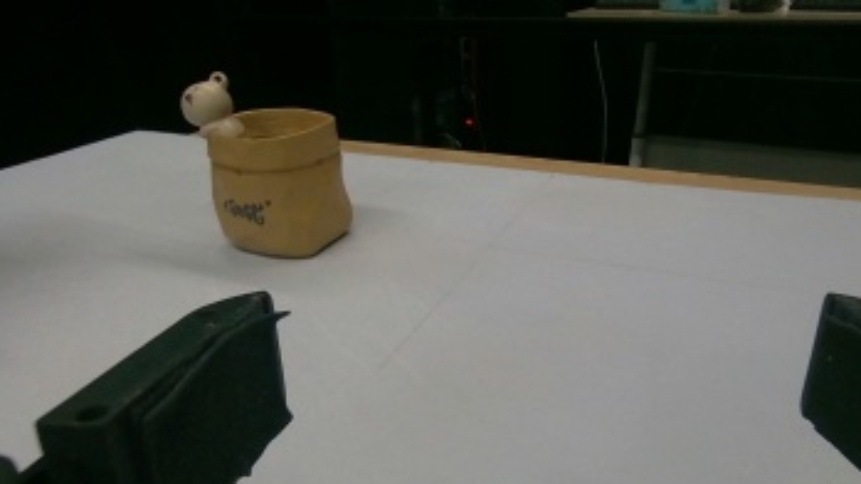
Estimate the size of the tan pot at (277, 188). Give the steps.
Real size ≈ 7.8 cm
Edges: (212, 190), (342, 176)
Apparent size = √((342 - 212)² + (190 - 176)²) = 131 px
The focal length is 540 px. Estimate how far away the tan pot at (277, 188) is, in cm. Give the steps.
Distance from the camera = focal length × real size / apparent size = 540 × 7.8 / 131 = 32.2 cm
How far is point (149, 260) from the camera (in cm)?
34.0
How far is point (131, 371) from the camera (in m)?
0.06
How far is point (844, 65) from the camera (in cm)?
143.2
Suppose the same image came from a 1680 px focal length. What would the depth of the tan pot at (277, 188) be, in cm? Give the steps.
Distance from the camera = focal length × real size / apparent size = 1680 × 7.8 / 131 = 100.0 cm
